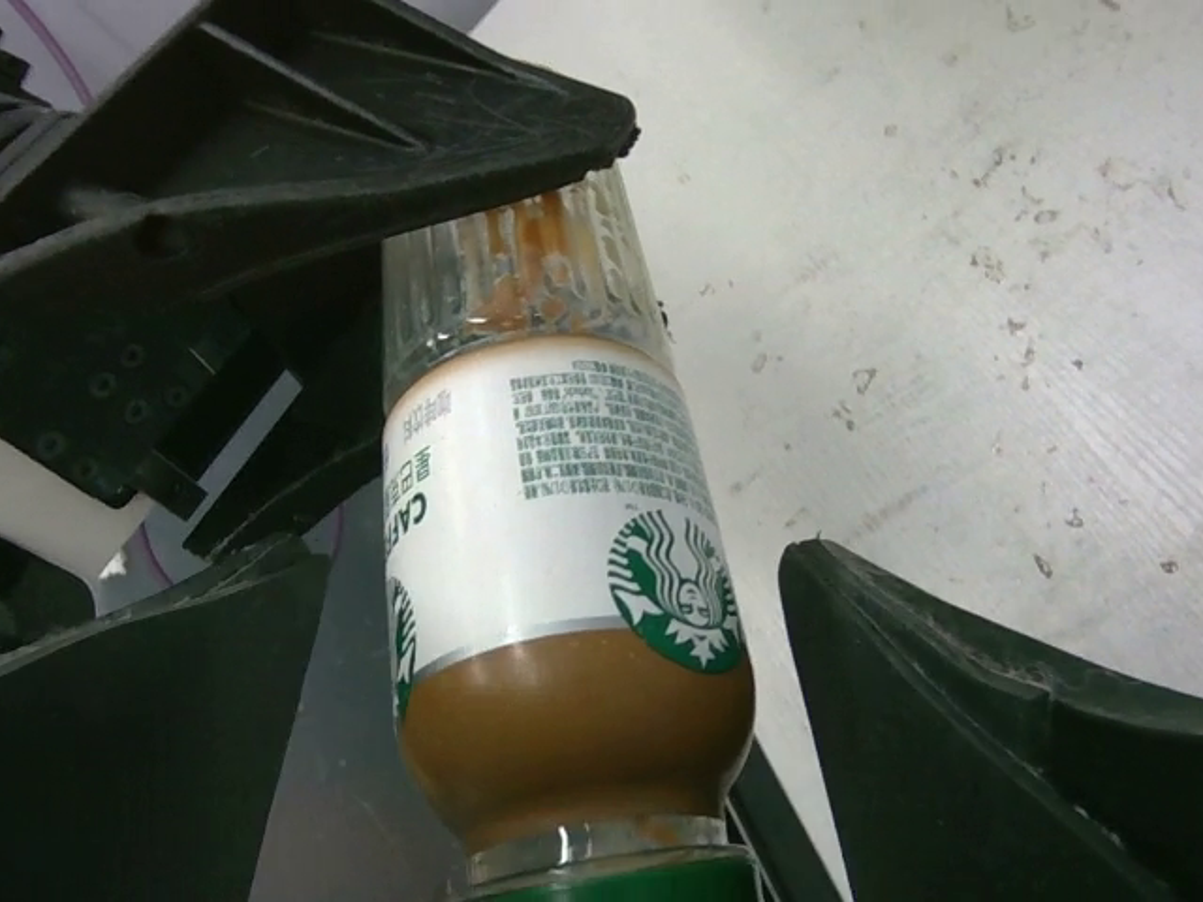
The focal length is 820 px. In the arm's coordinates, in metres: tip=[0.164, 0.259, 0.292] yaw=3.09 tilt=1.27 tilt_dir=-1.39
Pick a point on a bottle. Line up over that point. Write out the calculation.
Bottle: pixel (574, 675)
Going straight down, the gripper lands at: (549, 549)
Offset right in the picture: about 0.027 m
Offset up in the picture: about -0.024 m
Picture right, in the arm's axes = (cos(yaw), sin(yaw)) = (cos(3.09), sin(3.09)) = (-0.999, 0.052)
Picture up, in the arm's axes = (-sin(yaw), cos(yaw)) = (-0.052, -0.999)
Move = offset right * picture right + offset up * picture up = 0.027 * (-0.999, 0.052) + (-0.024) * (-0.052, -0.999) = (-0.026, 0.025) m
Target = tip + move = (0.164, 0.259) + (-0.026, 0.025) = (0.138, 0.284) m
Distance to move = sqrt((-0.026)^2 + 0.025^2) = 0.036 m
Lined up before the move (within 0.02 m)? 0.036 >= 0.02, so no
